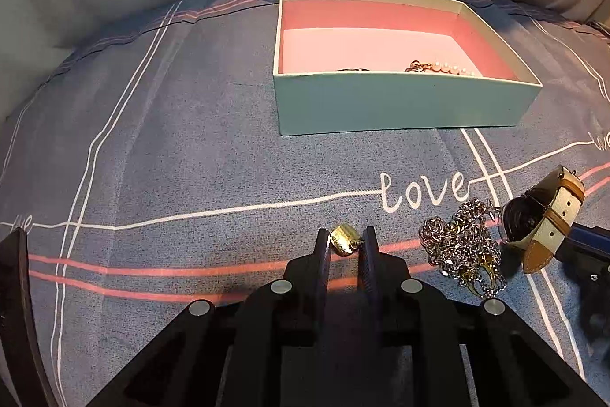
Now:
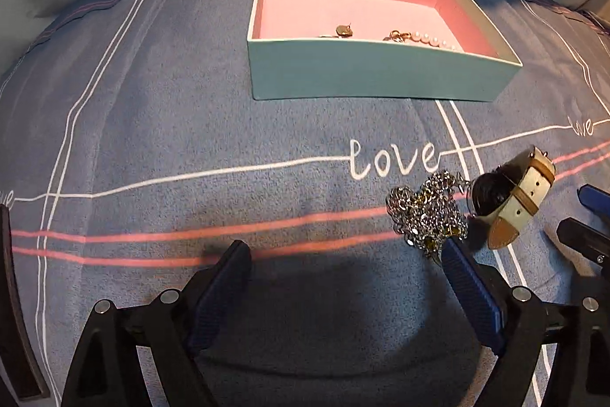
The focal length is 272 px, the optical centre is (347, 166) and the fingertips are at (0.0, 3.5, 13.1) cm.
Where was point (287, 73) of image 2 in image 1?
[314, 108]
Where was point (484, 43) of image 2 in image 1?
[502, 67]
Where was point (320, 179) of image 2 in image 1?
[352, 214]
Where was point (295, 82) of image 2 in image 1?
[321, 117]
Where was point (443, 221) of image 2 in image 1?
[476, 250]
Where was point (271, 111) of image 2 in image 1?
[299, 147]
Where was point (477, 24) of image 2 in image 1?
[494, 48]
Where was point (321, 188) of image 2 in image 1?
[353, 223]
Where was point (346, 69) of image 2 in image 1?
[372, 102]
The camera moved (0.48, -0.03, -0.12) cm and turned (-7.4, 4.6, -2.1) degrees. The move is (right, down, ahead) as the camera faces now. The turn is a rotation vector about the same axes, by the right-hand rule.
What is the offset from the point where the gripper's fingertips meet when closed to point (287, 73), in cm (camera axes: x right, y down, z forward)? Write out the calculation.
Match in image 1: (314, 108)
Lens distortion: small
With the camera's turn undone = (314, 108) rotated by (7.4, -4.6, 2.1) degrees = (293, 67)
Disparity in x = 293 − 287 = 6 px, too small to triangulate
Estimated depth ≈ 14.7 cm
Right of the camera ≈ -3.4 cm
Down from the camera ≈ -5.3 cm
From the fingertips = (right, down, depth) − fingertips = (-3.4, -5.3, 14.7) − (0.0, 3.5, 13.1) = (-3.4, -8.8, 1.6) cm
Between the fingers? no
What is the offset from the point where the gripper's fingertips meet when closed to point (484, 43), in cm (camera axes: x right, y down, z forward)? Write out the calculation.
Match in image 1: (502, 67)
Lens distortion: too large to triangulate
Estimated depth ≈ 20.7 cm
Right of the camera ≈ 12.5 cm
Down from the camera ≈ -11.3 cm
From the fingertips = (right, down, depth) − fingertips = (12.5, -11.3, 20.7) − (0.0, 3.5, 13.1) = (12.5, -14.8, 7.6) cm
Between the fingers? no
